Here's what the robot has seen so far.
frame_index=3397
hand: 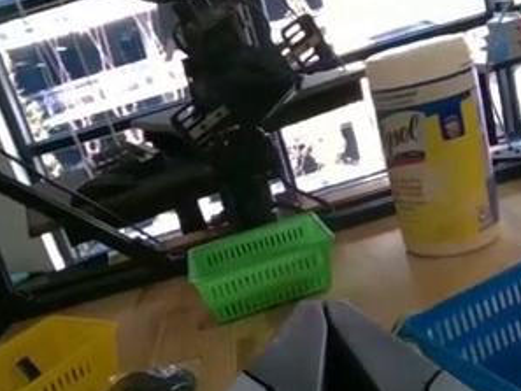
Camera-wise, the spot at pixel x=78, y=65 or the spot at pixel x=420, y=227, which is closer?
spot at pixel x=420, y=227

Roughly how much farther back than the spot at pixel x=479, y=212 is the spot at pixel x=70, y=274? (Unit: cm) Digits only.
26.4

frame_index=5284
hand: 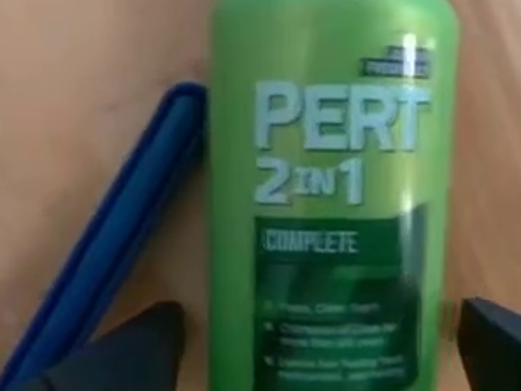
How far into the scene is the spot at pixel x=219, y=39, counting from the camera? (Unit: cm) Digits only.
8.2

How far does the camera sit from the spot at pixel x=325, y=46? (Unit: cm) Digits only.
7.6

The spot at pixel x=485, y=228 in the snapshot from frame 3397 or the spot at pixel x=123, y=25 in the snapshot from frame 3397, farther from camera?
spot at pixel x=123, y=25 in the snapshot from frame 3397

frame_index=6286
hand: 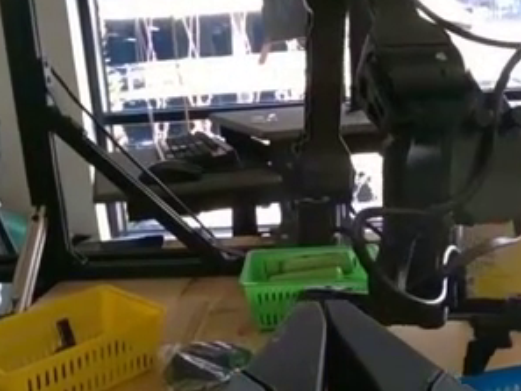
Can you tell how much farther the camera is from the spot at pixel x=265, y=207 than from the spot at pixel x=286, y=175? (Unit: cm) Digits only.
37.0

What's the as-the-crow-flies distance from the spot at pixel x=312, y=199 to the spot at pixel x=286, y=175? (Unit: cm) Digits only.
4.6

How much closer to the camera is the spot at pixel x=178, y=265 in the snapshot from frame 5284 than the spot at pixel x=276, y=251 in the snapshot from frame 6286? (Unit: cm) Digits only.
55.8

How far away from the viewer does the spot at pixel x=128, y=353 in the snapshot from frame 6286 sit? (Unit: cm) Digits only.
50.0

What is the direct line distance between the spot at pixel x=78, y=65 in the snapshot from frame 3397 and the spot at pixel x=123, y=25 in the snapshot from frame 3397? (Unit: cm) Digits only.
36.3

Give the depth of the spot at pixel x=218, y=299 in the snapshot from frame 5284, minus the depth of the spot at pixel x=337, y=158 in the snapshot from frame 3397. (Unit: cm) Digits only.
-333.5

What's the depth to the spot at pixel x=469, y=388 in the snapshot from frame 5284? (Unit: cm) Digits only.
10.6

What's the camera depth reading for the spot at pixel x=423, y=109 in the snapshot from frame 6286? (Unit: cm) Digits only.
37.1

